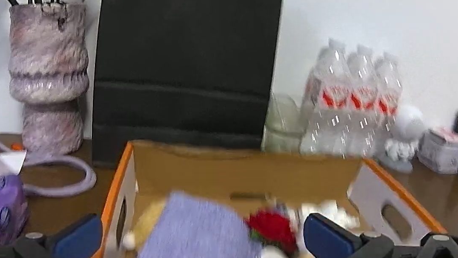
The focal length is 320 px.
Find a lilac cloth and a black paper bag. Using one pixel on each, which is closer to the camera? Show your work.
Lilac cloth: at (202, 244), depth ≈ 23.6 cm
Black paper bag: at (189, 44), depth ≈ 42.9 cm
Depths: 23.6 < 42.9
Closer to the camera: lilac cloth
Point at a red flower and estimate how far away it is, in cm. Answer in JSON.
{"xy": [272, 227], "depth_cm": 28.6}
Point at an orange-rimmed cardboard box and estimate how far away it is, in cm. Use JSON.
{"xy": [397, 189], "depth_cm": 34.2}
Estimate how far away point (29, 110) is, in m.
0.448
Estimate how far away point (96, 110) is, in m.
0.441
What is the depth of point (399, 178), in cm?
53.9
